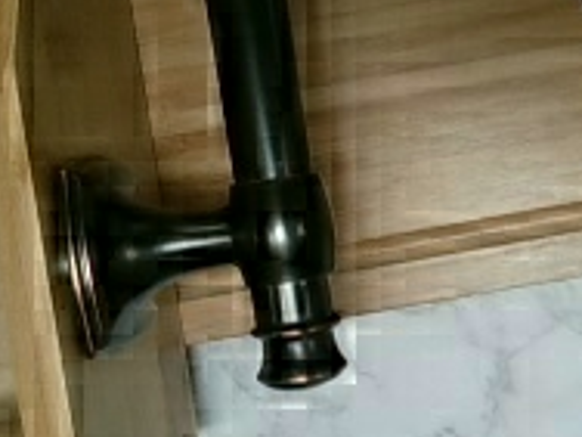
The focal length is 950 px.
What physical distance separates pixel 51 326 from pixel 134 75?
11.0 cm

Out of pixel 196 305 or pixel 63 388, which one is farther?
pixel 196 305

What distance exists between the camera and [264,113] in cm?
26.0

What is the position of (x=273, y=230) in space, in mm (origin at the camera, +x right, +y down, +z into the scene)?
(-4, 3, 258)

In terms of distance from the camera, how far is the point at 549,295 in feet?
1.070

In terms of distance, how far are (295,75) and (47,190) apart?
7.1cm

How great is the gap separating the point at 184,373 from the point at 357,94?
4.36 inches

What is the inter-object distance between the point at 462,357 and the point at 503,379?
0.63 inches

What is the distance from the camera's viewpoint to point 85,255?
0.823ft

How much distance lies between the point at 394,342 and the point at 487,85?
0.317 ft

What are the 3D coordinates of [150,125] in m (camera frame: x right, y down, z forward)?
(-0.047, -0.031, 0.331)

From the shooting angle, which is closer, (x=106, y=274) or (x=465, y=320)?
(x=106, y=274)

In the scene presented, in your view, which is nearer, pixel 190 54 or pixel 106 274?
pixel 106 274

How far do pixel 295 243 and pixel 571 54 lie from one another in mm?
119

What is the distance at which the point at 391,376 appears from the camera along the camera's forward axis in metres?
0.340

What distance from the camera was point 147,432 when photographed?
0.953 feet

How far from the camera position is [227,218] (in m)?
0.264

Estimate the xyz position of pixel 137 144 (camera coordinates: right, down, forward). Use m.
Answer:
(-0.049, -0.024, 0.317)

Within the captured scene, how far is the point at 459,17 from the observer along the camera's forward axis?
0.311 metres

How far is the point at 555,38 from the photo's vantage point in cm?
30.6

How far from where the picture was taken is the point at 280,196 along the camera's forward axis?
0.258 m
